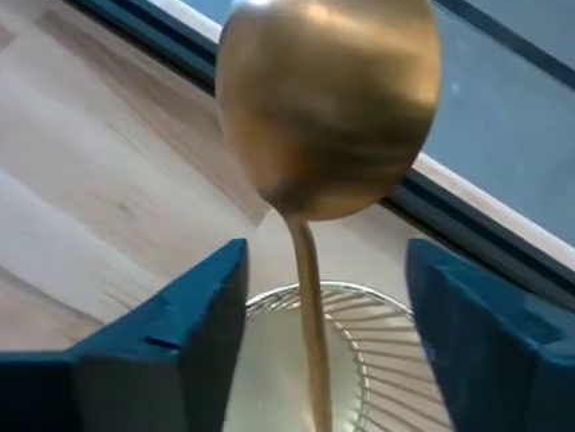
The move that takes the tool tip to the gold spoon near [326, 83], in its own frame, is 0.01 m left, 0.05 m up and 0.01 m back.
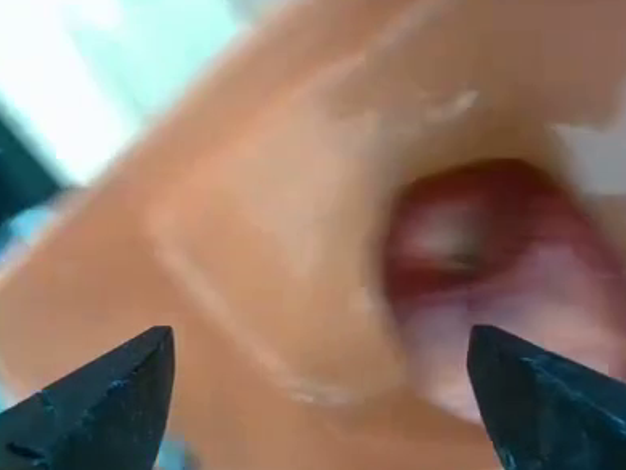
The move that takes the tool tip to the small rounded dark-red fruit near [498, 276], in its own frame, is 0.04 m right, 0.01 m up and 0.03 m forward.
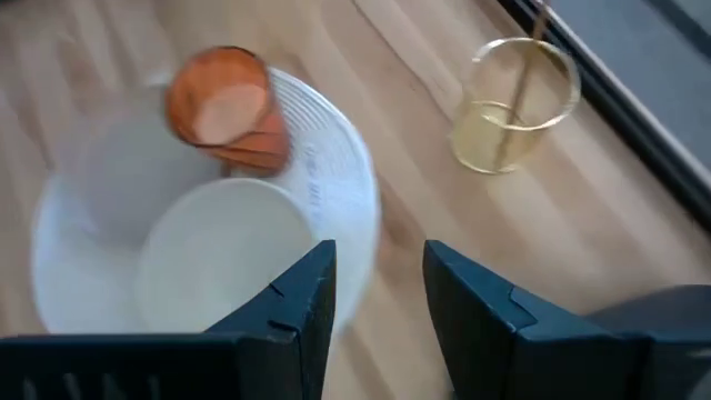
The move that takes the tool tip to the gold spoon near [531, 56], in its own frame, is 0.18 m right, 0.07 m up and 0.33 m forward.
